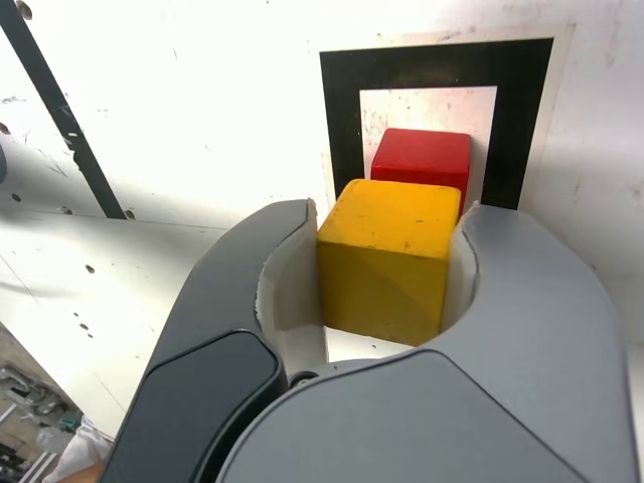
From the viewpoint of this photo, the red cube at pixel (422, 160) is 6.7 inches away.
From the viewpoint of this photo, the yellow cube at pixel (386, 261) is 4.3 inches away.
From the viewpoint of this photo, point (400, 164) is 6.6 inches away.
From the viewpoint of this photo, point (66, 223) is 12.9 inches away.
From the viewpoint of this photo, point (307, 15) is 6.9 inches away.
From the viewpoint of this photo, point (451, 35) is 6.4 inches away.
